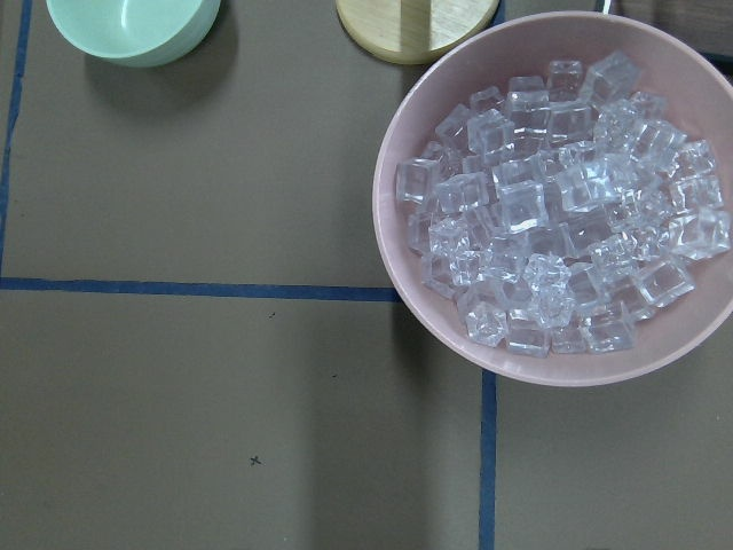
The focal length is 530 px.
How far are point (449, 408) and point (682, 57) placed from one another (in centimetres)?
25.4

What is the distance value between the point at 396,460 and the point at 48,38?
0.455m

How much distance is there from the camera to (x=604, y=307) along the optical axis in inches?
12.12

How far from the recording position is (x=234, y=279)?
1.332 ft

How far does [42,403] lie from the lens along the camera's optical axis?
42.1 centimetres

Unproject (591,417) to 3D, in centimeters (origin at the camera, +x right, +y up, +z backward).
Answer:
(15.0, -9.7, -35.5)

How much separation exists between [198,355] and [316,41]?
260 millimetres

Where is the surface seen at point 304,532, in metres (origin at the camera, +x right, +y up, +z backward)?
(-0.046, -0.185, -0.378)

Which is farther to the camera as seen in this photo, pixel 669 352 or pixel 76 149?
pixel 76 149

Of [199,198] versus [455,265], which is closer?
[455,265]

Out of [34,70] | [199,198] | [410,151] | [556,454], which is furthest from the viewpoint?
[34,70]

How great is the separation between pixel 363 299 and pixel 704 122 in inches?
9.34

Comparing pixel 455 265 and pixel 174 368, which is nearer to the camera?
pixel 455 265

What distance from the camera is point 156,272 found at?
0.417 meters

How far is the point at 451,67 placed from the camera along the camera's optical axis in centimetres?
30.3

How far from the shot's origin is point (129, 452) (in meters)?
0.405

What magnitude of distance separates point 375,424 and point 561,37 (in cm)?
27.5

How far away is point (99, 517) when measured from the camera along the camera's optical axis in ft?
1.322

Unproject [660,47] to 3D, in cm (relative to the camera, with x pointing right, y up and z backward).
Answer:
(15.9, 12.3, -28.8)

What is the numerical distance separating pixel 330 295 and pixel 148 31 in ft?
0.867

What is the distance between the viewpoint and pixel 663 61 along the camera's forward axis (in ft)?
0.958

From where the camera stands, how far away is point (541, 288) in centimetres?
30.9

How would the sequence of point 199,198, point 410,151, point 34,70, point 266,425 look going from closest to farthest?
point 410,151 < point 266,425 < point 199,198 < point 34,70
